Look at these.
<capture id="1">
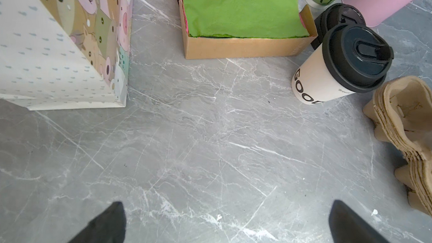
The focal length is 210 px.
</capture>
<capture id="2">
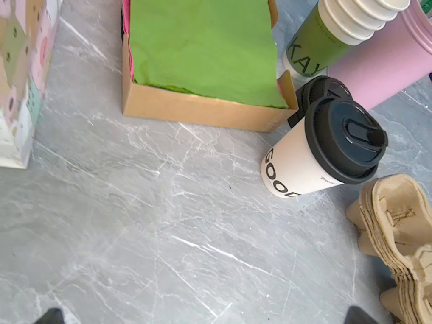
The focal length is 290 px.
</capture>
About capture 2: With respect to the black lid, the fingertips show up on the left side of the frame.
